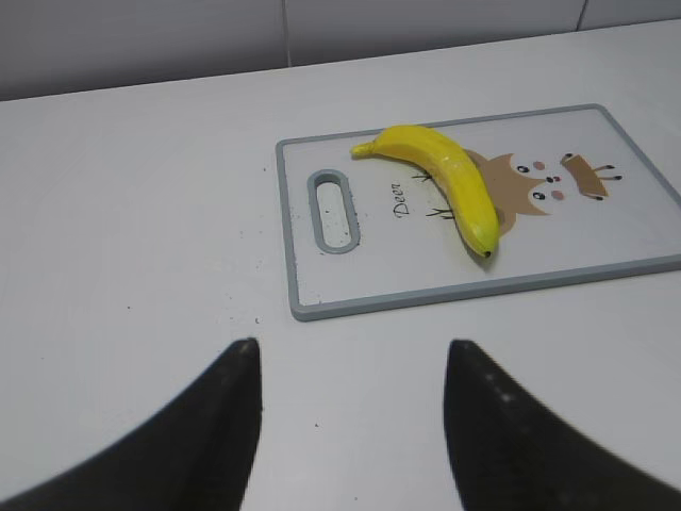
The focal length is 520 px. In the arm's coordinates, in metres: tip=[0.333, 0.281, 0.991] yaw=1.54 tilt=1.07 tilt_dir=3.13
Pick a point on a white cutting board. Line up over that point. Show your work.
White cutting board: pixel (410, 260)
Where the gripper would land: below the picture
Gap right in the picture: about 0.044 m
Gap up in the picture: about 0.223 m
Picture right, in the arm's axes = (cos(yaw), sin(yaw)) = (cos(1.54), sin(1.54)) = (0.031, 1.000)
Picture up, in the arm's axes = (-sin(yaw), cos(yaw)) = (-1.000, 0.031)
Move = gap right * picture right + gap up * picture up = 0.044 * (0.031, 1.000) + 0.223 * (-1.000, 0.031) = (-0.222, 0.051) m
Target = tip + move = (0.333, 0.281) + (-0.222, 0.051) = (0.111, 0.332) m
Distance to move = sqrt((-0.222)^2 + 0.051^2) = 0.228 m
Lined up before the move (within 0.02 m)? 0.228 >= 0.02, so no
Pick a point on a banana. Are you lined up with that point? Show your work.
Banana: pixel (421, 146)
Where the gripper would land: below the picture
Gap right in the picture: about 0.063 m
Gap up in the picture: about 0.344 m
Picture right, in the arm's axes = (cos(yaw), sin(yaw)) = (cos(1.54), sin(1.54)) = (0.031, 1.000)
Picture up, in the arm's axes = (-sin(yaw), cos(yaw)) = (-1.000, 0.031)
Move = gap right * picture right + gap up * picture up = 0.063 * (0.031, 1.000) + 0.344 * (-1.000, 0.031) = (-0.342, 0.074) m
Target = tip + move = (0.333, 0.281) + (-0.342, 0.074) = (-0.009, 0.355) m
Distance to move = sqrt((-0.342)^2 + 0.074^2) = 0.350 m
Lined up (within 0.02 m)? 0.350 >= 0.02, so no
